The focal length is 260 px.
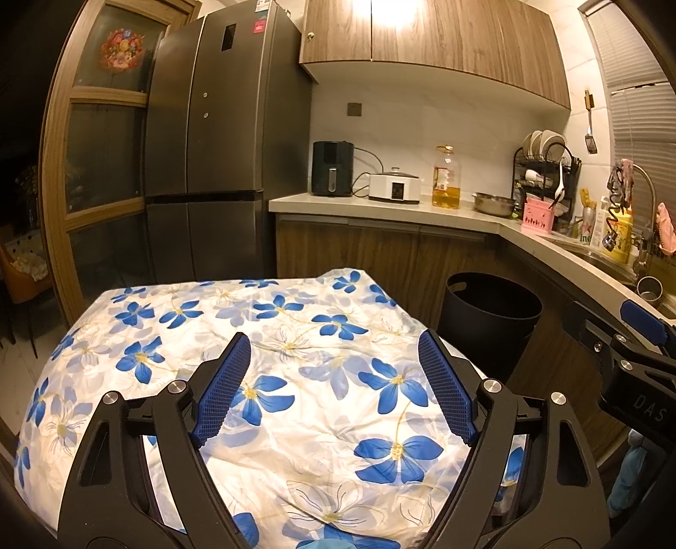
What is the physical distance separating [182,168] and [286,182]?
0.52m

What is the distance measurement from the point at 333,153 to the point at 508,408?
53.51 inches

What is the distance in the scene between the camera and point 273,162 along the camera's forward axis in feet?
3.42

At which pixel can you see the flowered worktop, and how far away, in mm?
[296,338], 411 mm

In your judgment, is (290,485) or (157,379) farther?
(157,379)

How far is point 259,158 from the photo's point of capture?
2.989 ft

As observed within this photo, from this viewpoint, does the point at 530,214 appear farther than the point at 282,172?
No

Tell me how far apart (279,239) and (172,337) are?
793 mm

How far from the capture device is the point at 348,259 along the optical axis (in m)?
1.09

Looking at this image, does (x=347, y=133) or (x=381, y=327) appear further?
(x=347, y=133)

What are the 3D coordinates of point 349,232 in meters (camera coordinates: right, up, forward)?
(0.058, 0.149, 1.050)

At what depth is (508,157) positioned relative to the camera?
4.085 feet

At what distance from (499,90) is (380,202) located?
3.238 ft

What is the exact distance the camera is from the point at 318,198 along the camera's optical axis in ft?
3.94

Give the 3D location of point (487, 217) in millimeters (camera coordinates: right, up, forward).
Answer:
(706, 239, 1026)

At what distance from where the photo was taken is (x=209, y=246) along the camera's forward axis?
1044mm

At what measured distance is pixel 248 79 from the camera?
2.509 feet

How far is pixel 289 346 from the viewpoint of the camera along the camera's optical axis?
15.41 inches
